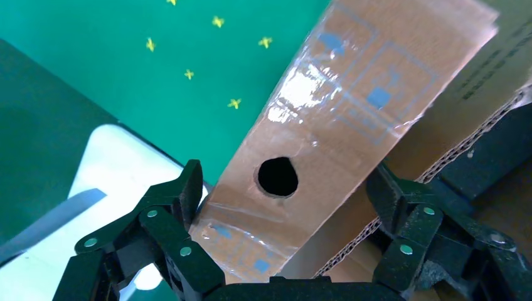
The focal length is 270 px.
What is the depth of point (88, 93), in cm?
38.7
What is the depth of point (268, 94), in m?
0.335
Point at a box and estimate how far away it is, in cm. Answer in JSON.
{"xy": [386, 50], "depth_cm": 9.5}
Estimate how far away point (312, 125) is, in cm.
10.7
